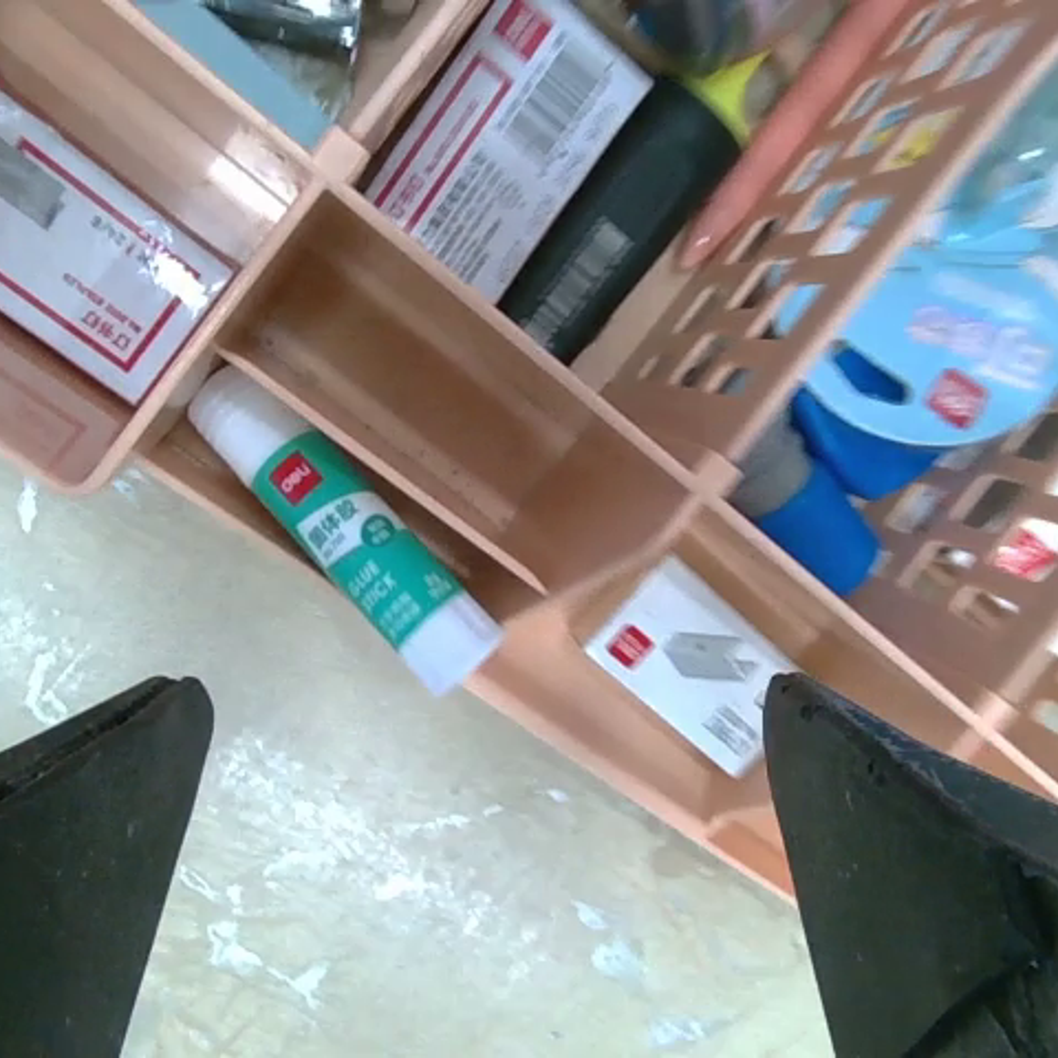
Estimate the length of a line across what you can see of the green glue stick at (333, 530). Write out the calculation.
True size ≈ 1.8 cm
Edge pixels: (308, 553), (374, 494)
Apparent size = √((374 - 308)² + (553 - 494)²) = 89 px
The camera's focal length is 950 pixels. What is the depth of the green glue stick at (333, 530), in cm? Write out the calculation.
Distance from the camera = focal length · true size / apparent size = 950 · 1.8 / 89 = 19.2 cm
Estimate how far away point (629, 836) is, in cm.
27.9
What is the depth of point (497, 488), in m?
0.227
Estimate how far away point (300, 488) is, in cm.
19.3
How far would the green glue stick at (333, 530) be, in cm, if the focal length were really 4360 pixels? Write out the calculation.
Distance from the camera = focal length · true size / apparent size = 4360 · 1.8 / 89 = 88.2 cm
